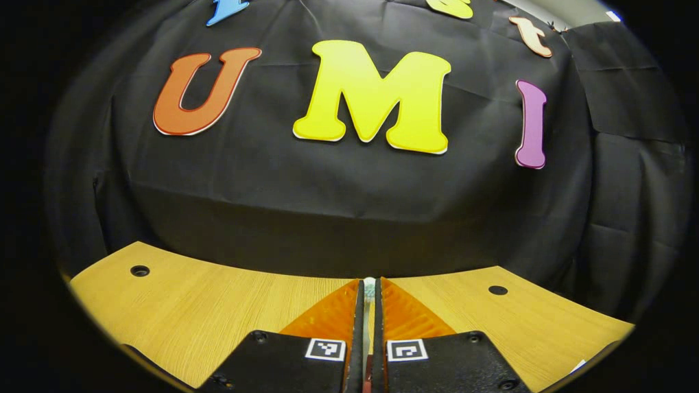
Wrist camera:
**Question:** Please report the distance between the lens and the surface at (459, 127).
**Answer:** Roughly 414 mm from the viewpoint.

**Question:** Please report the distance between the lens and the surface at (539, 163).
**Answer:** Roughly 424 mm from the viewpoint.

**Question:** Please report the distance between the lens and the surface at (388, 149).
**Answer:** Roughly 405 mm from the viewpoint.

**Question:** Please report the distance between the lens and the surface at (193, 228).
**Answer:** Roughly 375 mm from the viewpoint.

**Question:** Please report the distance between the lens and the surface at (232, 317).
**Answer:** Roughly 242 mm from the viewpoint.

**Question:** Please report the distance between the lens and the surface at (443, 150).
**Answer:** Roughly 412 mm from the viewpoint.

